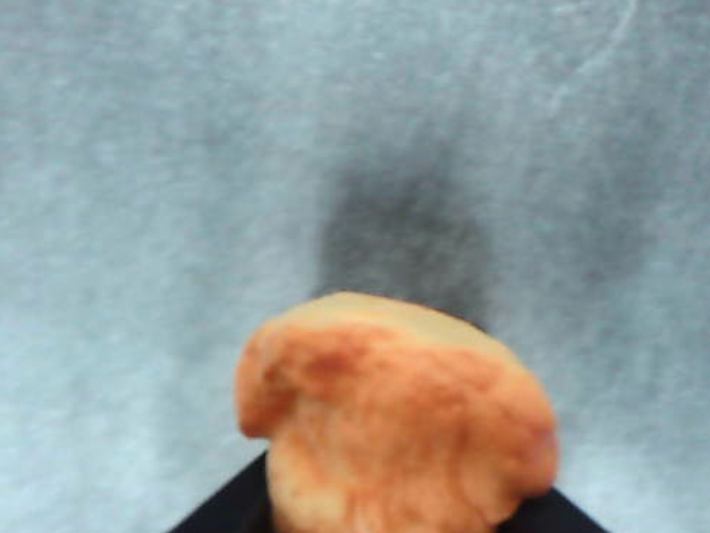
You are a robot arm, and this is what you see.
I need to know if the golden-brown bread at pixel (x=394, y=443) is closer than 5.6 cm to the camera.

no

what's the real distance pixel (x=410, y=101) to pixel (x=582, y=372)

6.0 cm

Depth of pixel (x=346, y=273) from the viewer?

12.6 cm

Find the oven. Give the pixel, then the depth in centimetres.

not in the image

